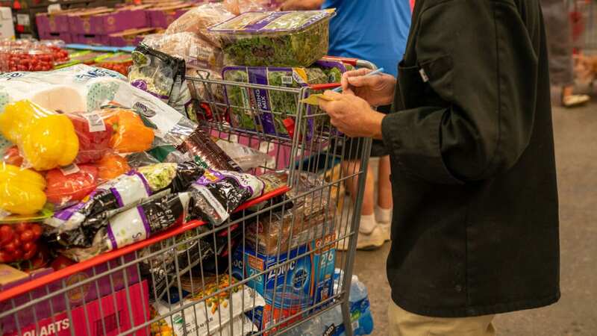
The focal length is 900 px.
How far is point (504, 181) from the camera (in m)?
1.67
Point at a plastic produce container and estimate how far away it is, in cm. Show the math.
Location: (275, 38)
Endpoints: (220, 41), (327, 35)
Size in pixels = √((327 − 220)² + (41 − 35)²) = 107 px
True size ≈ 23.2 cm
Distance = focal length × true size ÷ size in pixels = 900 × 23.2 ÷ 107 = 195.1 cm
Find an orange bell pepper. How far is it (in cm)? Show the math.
Location: (128, 131)
Endpoints: (104, 110), (147, 149)
Size in pixels = √((147 − 104)² + (149 − 110)²) = 58 px
True size ≈ 11.2 cm
Distance = focal length × true size ÷ size in pixels = 900 × 11.2 ÷ 58 = 173.8 cm
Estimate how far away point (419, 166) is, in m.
1.58
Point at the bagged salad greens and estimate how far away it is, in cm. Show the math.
Location: (118, 199)
Endpoints: (48, 235), (192, 162)
Size in pixels = √((192 − 48)² + (235 − 162)²) = 161 px
True size ≈ 28.2 cm
Distance = focal length × true size ÷ size in pixels = 900 × 28.2 ÷ 161 = 157.6 cm
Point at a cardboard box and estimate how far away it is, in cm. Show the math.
Location: (288, 278)
Endpoints: (248, 286), (334, 266)
Size in pixels = √((334 − 248)² + (286 − 266)²) = 88 px
True size ≈ 18.4 cm
Distance = focal length × true size ÷ size in pixels = 900 × 18.4 ÷ 88 = 188.2 cm
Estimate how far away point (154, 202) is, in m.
1.59
